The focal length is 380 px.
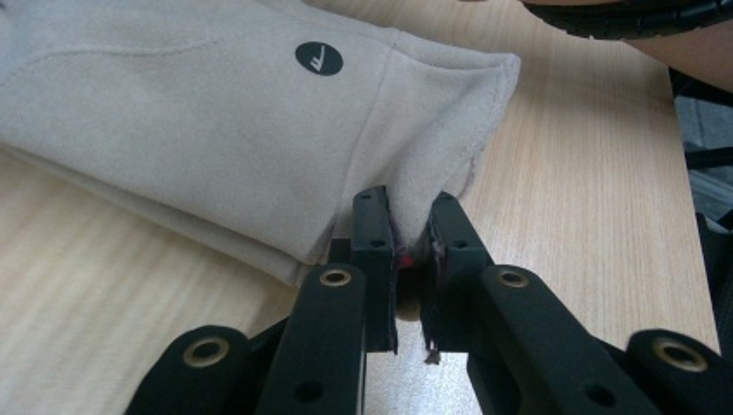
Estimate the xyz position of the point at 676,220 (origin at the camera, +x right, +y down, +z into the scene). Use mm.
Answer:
(145, 6, 174)

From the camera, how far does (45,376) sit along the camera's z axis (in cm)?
10.2

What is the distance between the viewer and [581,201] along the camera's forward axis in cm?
16.9

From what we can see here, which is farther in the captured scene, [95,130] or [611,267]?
[611,267]

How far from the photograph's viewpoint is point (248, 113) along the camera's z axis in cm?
13.2

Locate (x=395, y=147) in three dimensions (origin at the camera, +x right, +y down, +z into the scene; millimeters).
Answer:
(10, -21, 133)

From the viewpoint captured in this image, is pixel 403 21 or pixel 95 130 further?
pixel 403 21

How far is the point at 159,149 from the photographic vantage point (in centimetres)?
11.8

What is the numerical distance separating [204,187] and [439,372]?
0.309 ft

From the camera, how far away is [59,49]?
0.12 metres

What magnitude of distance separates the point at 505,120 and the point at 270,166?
12.4 cm

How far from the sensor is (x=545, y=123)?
0.631ft

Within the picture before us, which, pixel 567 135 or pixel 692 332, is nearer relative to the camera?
pixel 692 332

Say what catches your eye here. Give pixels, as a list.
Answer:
- round dark logo (318, 59)

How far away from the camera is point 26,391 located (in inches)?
3.92

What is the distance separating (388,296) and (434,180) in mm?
38

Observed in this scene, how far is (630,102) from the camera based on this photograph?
214mm

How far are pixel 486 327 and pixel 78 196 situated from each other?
0.13 meters
